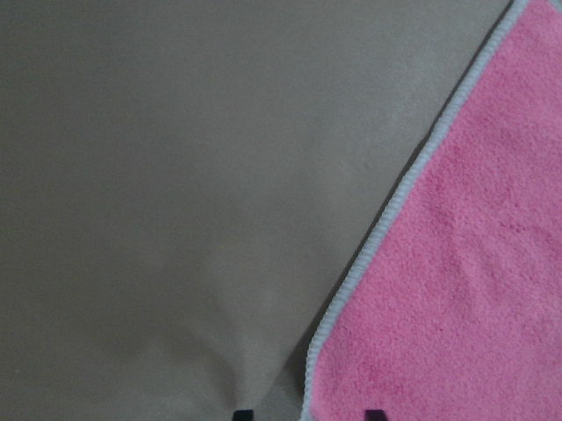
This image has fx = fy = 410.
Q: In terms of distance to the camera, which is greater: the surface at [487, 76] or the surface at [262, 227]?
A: The surface at [487, 76].
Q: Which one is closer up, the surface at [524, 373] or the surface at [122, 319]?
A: The surface at [122, 319].
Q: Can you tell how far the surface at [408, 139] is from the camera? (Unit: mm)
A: 188 mm.
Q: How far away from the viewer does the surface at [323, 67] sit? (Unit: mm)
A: 174 mm.
